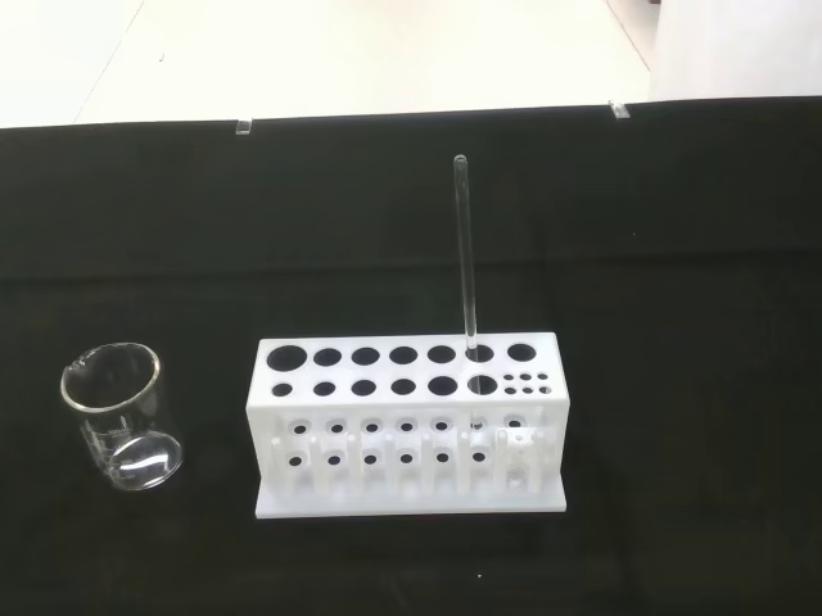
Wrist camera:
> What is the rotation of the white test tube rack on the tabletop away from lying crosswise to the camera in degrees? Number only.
0
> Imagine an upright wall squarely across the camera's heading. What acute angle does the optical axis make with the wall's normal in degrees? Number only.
41
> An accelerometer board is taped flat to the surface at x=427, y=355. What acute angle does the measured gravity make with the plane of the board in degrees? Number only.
88
